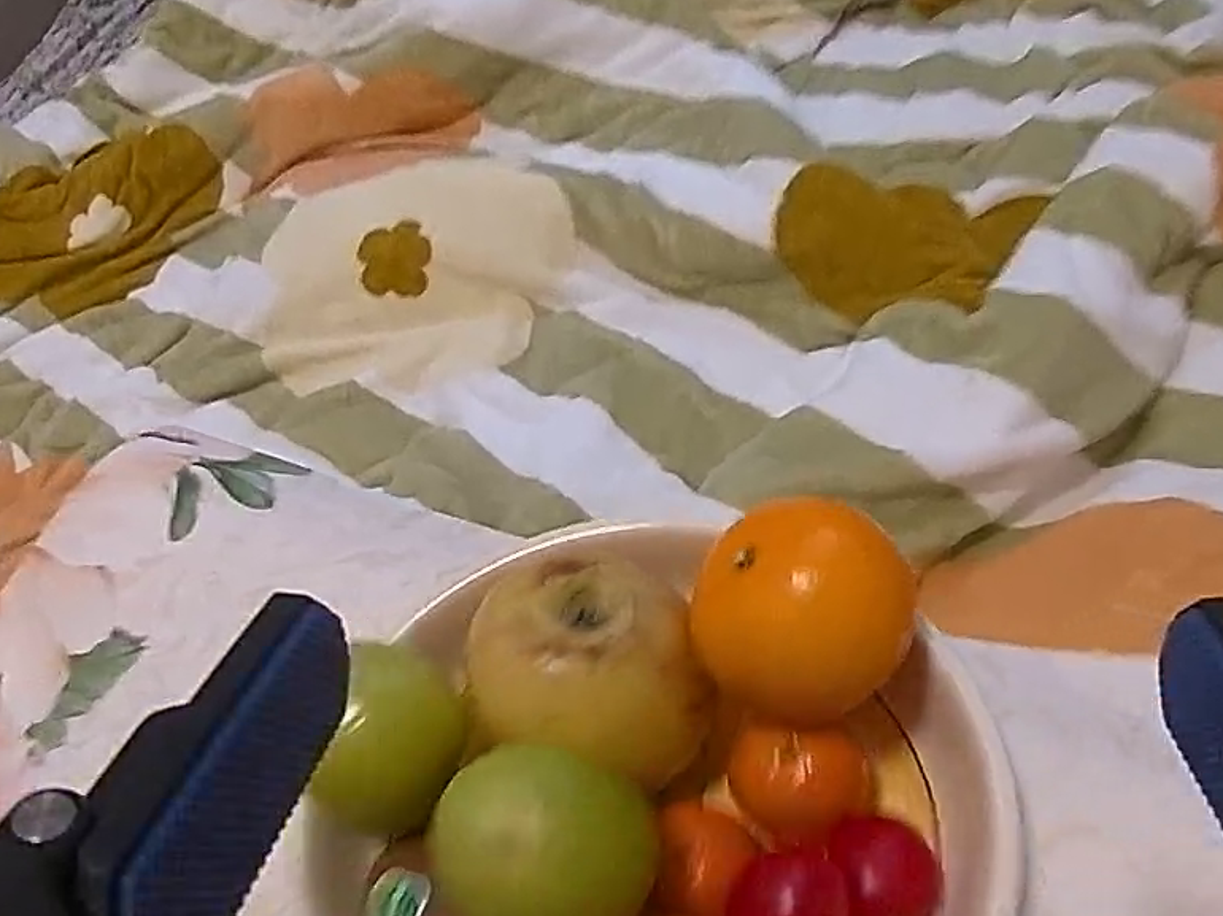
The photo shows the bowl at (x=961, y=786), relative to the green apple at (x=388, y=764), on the right.
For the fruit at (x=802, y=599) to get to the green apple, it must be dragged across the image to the left.
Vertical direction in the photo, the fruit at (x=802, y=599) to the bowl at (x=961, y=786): down.
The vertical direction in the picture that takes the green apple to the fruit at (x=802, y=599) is up.
